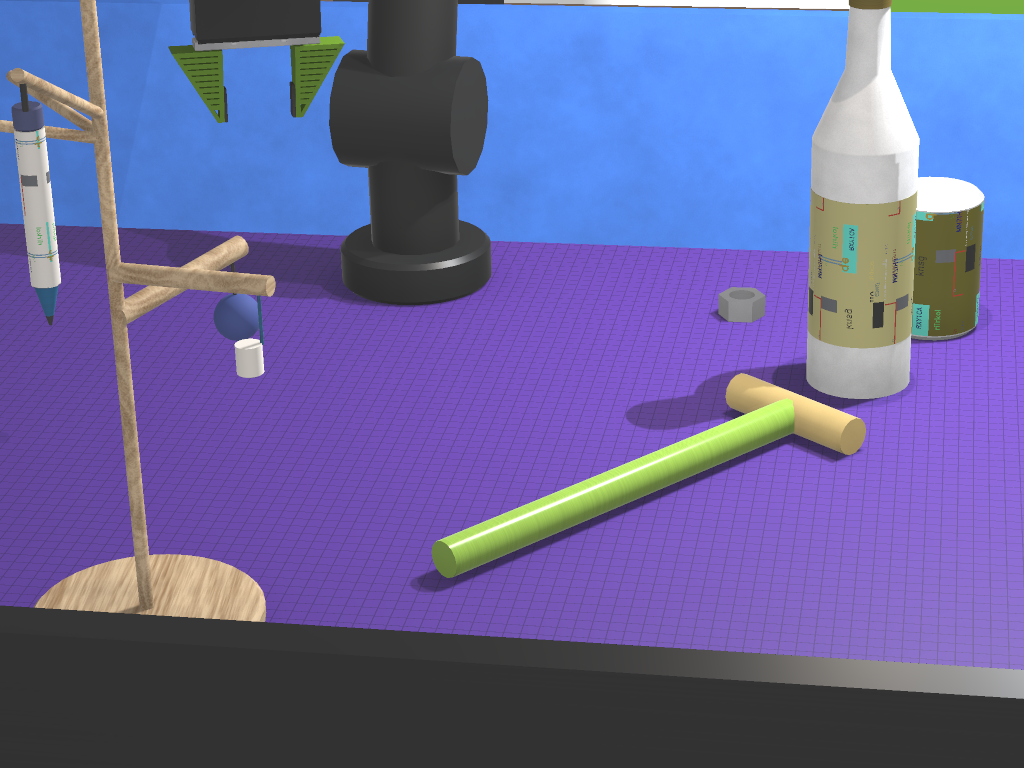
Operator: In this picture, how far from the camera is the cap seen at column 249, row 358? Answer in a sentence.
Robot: The cap seen at column 249, row 358 sits about 4.5 feet away.
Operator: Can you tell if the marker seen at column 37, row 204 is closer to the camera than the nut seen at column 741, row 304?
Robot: yes
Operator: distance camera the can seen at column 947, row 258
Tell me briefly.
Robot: Close to 6.1 feet.
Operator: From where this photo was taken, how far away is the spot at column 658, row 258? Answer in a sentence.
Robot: That's 6.7 feet.
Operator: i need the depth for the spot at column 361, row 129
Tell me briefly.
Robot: About 6.3 feet from the camera.
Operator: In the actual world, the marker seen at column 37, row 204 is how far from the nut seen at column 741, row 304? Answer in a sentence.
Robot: The distance is about 2.6 feet.
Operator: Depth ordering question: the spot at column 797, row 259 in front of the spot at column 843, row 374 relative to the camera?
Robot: no
